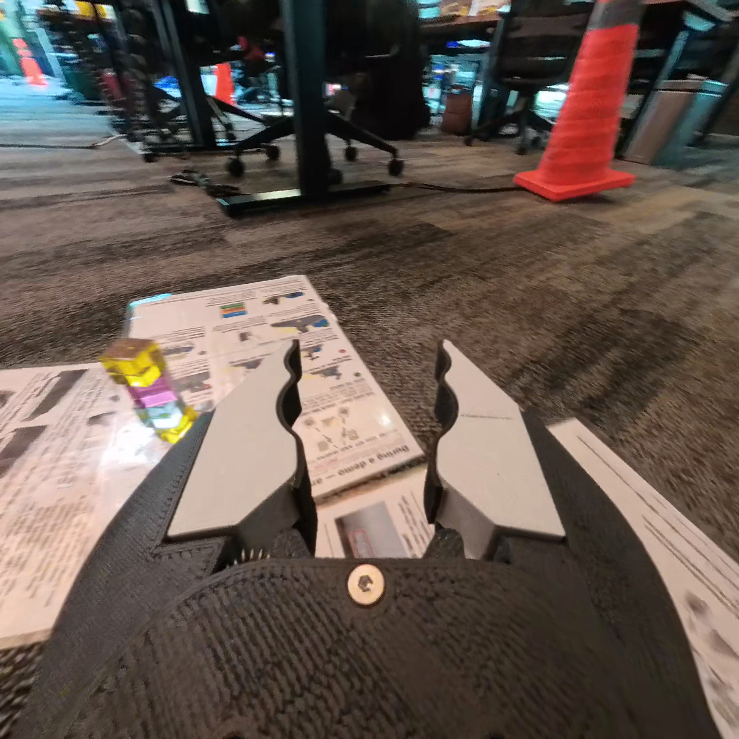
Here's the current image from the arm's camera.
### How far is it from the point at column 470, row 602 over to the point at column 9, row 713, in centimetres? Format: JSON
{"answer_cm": 30.2}

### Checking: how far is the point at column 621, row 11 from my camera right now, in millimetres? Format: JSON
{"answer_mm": 869}

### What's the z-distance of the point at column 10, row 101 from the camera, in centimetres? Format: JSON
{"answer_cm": 323.3}

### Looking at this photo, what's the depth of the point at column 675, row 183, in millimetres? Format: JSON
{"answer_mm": 1510}

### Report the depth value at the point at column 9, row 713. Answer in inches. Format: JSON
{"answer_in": 7.0}

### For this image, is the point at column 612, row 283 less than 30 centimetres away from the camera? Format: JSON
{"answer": false}

